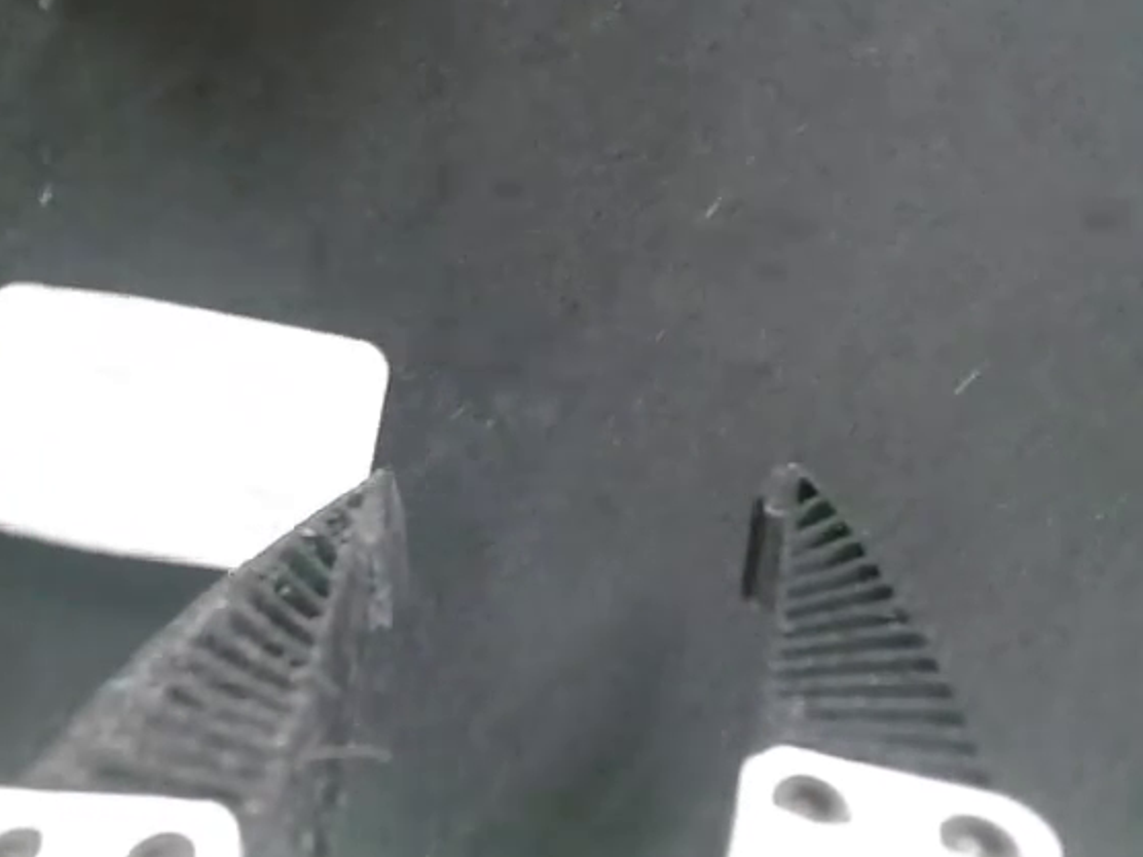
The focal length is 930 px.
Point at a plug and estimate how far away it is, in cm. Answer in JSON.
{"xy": [153, 426], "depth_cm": 12.6}
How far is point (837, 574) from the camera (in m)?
0.11
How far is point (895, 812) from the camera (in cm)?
7.5
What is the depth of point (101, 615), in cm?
13.0
